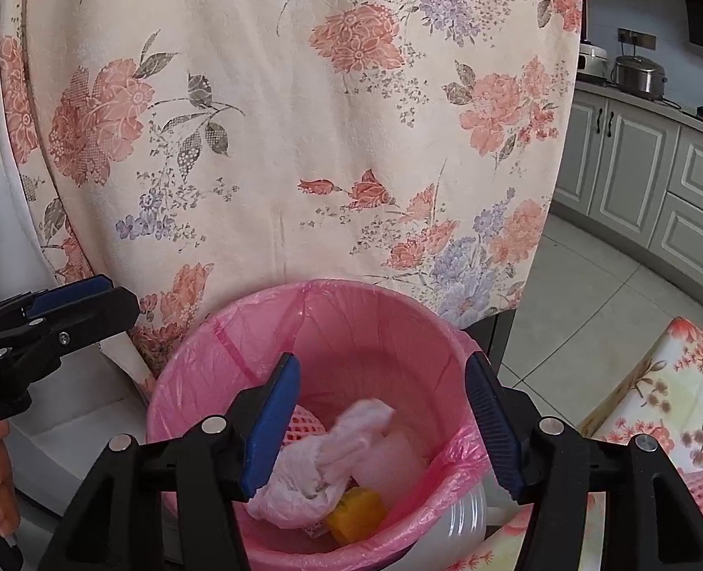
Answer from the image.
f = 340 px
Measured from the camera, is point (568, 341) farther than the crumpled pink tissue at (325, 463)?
yes
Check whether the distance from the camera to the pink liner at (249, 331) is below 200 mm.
no
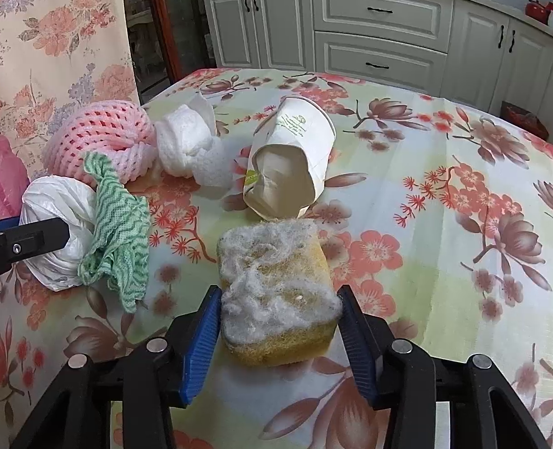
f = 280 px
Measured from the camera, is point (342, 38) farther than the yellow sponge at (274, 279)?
yes
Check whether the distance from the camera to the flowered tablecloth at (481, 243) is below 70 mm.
no
